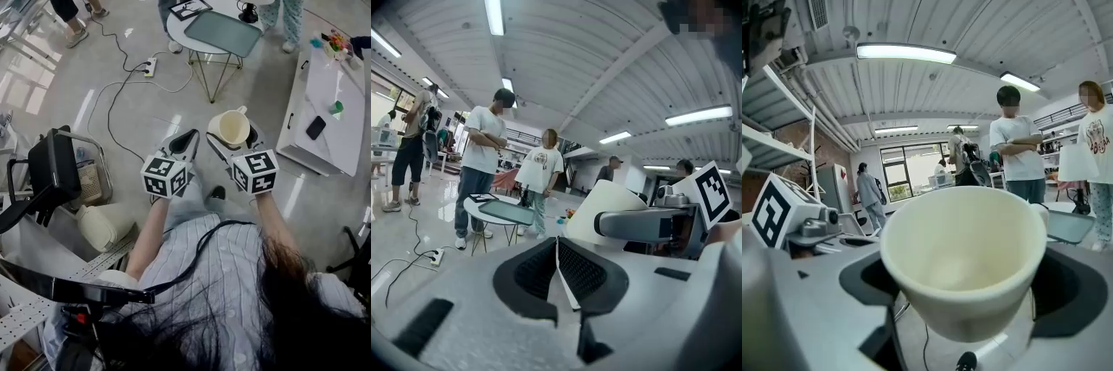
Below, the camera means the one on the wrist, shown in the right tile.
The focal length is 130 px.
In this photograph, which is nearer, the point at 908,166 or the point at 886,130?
the point at 886,130

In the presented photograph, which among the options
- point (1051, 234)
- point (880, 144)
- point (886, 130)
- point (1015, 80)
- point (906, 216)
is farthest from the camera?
point (880, 144)

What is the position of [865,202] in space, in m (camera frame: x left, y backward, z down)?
(1.219, -2.552, 0.338)

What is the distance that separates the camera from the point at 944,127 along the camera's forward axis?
4.64 m

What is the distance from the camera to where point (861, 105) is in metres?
2.68

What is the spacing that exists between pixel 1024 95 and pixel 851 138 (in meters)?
5.57

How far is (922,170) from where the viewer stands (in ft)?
16.84

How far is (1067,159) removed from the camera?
0.37m

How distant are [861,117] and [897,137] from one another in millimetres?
1974

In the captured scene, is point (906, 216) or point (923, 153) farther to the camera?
point (923, 153)

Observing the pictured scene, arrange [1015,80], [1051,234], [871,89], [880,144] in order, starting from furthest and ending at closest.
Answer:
[880,144] → [871,89] → [1015,80] → [1051,234]

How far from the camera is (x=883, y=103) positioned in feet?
9.20

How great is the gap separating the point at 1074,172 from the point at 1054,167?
3.82 meters

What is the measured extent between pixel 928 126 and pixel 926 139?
2.381ft

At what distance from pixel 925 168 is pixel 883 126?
2.17 metres

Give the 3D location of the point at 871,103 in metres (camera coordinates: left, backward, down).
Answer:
(1.376, -2.708, -1.812)

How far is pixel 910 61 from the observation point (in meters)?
1.64

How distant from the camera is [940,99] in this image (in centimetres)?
290.9

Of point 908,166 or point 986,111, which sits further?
point 908,166

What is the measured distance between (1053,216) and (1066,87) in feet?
14.32

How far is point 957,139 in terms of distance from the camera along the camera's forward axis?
179.9cm

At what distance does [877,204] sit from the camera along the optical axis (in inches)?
102.96

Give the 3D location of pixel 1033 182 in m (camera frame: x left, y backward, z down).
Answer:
(-0.860, -0.847, -0.011)
